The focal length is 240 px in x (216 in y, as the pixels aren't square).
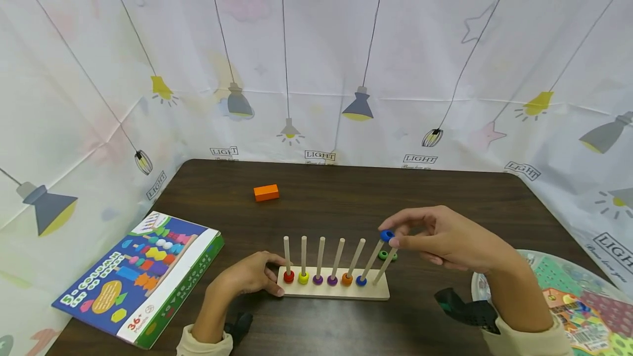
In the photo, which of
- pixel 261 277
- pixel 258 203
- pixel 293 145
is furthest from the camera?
pixel 293 145

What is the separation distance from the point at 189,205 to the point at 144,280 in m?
0.236

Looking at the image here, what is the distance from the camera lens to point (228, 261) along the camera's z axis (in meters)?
0.533

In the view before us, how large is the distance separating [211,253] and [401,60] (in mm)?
581

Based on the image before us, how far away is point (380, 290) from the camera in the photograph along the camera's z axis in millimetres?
444

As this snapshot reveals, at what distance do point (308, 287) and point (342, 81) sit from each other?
47.9 centimetres

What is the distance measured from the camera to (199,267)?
1.560 ft

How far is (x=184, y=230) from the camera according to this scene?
50.8 centimetres

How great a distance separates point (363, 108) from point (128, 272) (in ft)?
1.981

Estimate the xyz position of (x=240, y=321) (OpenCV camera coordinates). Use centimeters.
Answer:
(-11.3, 26.5, 40.7)

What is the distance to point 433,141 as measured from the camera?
63.7 centimetres

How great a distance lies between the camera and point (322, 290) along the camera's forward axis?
1.482ft

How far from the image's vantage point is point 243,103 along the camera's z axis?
24.41 inches

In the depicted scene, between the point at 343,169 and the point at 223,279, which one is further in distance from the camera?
the point at 343,169

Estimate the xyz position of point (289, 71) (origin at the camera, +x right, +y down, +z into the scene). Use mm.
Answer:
(-41, -263, 535)

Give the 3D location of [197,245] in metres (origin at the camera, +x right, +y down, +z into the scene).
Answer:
(-0.215, 0.145, 0.474)

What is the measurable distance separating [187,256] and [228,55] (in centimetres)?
47.1

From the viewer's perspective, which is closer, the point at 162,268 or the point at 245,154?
the point at 162,268

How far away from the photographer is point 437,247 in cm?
27.7

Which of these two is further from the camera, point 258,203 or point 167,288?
point 258,203

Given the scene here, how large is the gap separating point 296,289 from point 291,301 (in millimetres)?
25

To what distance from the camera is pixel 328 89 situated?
1.829 ft

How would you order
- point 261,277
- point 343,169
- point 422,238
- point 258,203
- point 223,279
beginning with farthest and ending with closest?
point 343,169, point 258,203, point 261,277, point 223,279, point 422,238
